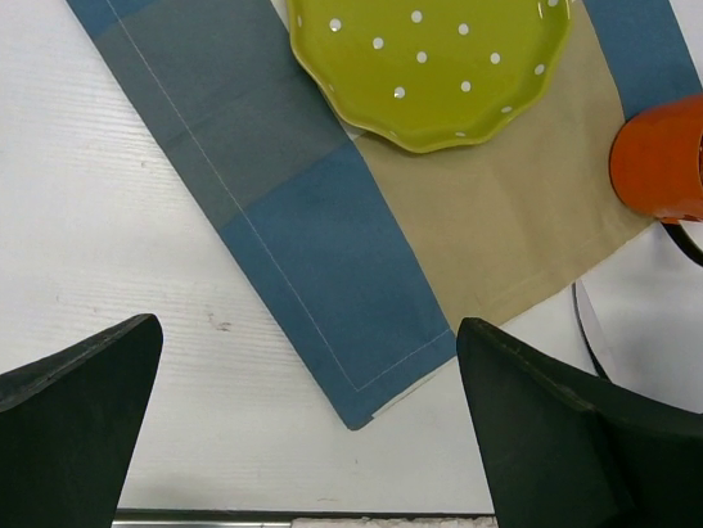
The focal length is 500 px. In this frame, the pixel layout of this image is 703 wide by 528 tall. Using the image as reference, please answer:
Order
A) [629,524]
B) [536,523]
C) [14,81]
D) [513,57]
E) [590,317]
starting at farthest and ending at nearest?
[590,317], [513,57], [14,81], [536,523], [629,524]

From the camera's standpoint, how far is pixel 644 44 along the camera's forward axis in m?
0.38

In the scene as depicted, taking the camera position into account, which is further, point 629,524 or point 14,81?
point 14,81

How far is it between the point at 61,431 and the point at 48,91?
0.925 feet

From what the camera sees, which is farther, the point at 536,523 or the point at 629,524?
the point at 536,523

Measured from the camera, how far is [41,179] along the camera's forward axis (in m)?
0.30

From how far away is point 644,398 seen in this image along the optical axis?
8.6 centimetres

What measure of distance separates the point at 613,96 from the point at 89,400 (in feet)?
1.31

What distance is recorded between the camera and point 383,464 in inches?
14.94

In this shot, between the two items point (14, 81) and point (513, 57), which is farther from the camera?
point (513, 57)

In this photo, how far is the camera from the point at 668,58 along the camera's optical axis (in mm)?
384

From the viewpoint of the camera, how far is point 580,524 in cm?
7.9

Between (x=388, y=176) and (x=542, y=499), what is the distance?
0.28m

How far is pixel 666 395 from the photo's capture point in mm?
427

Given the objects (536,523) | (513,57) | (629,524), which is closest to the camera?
(629,524)

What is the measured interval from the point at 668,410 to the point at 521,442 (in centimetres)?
2.9

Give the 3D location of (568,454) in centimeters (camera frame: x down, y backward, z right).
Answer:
(3.1, -8.3, 3.5)

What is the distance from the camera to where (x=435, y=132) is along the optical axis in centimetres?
34.4

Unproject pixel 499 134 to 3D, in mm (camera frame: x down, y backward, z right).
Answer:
(-92, -362, 105)

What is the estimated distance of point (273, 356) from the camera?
1.148ft

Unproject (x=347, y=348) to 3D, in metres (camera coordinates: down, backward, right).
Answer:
(0.061, -0.359, -0.003)

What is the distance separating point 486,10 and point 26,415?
1.179 feet

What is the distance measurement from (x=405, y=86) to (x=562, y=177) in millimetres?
137
